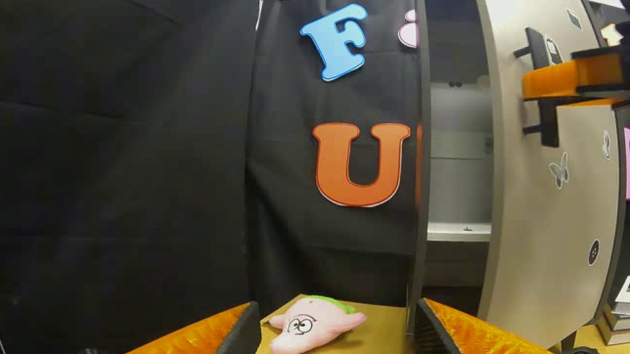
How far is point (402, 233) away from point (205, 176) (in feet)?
2.07

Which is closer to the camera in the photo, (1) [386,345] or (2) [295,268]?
(1) [386,345]

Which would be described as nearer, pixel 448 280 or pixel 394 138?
pixel 448 280

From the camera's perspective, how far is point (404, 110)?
949 mm

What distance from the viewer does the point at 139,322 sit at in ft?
2.41

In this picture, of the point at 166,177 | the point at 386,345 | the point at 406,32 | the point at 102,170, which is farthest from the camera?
the point at 406,32

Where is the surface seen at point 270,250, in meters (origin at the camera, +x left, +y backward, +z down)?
(0.159, -1.060, 0.292)

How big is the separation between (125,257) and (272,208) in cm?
51.7

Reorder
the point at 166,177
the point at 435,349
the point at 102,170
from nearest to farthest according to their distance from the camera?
the point at 435,349 → the point at 102,170 → the point at 166,177

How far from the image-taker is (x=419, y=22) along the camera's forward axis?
18.56 inches

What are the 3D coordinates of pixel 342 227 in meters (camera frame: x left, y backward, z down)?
(-0.086, -0.968, 0.180)

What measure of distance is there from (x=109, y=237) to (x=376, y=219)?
0.78m

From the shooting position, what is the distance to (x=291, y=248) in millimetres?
1048

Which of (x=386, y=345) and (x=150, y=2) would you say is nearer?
(x=386, y=345)

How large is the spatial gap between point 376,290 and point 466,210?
1.400 ft

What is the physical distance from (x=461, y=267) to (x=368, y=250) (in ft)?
1.07

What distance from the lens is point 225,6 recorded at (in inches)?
36.60

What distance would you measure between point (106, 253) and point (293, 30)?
42.54 inches

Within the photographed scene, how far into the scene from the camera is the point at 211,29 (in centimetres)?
90.5

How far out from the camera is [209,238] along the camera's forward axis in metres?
0.94

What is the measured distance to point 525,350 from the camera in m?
0.08

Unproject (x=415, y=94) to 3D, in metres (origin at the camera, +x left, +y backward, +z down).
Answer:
(-0.322, -0.945, -0.305)

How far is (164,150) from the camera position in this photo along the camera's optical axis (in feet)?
2.71
